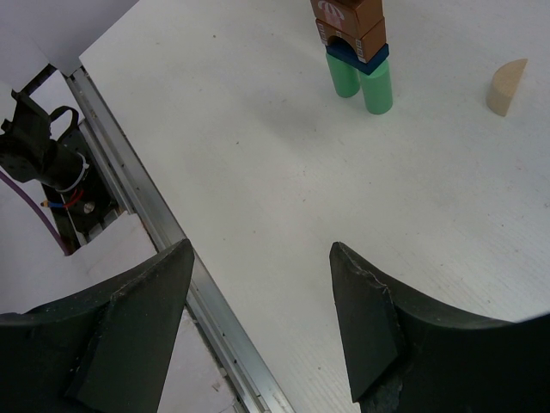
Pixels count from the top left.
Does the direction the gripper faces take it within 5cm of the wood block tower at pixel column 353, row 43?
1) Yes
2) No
2) No
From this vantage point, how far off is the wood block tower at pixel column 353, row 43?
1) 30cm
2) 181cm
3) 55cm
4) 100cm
1) 30cm
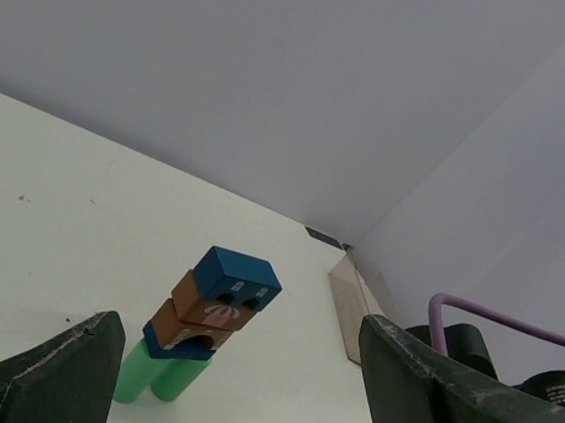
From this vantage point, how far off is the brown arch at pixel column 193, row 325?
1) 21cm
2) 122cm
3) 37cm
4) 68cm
3) 37cm
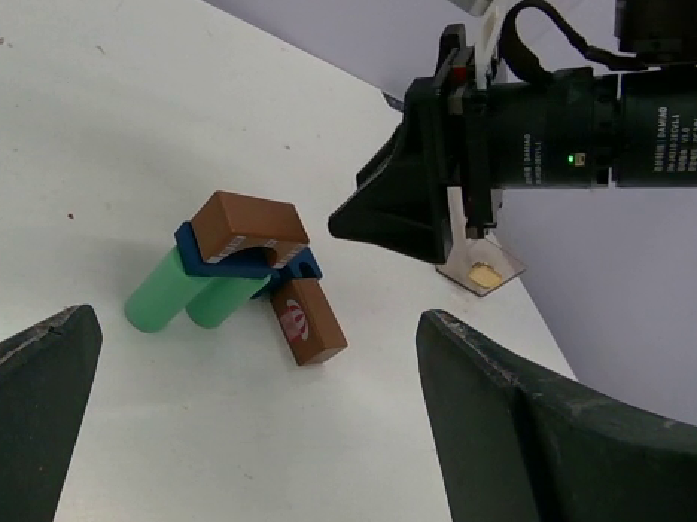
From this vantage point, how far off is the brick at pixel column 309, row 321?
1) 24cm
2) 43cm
2) 43cm
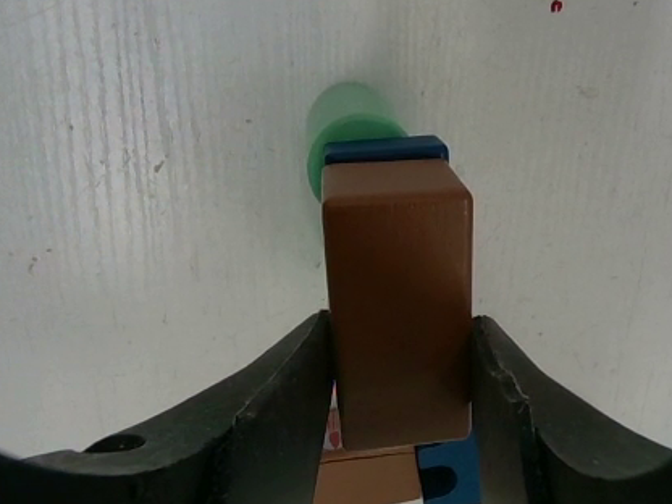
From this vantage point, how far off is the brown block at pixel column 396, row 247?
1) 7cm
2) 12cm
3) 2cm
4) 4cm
2) 12cm
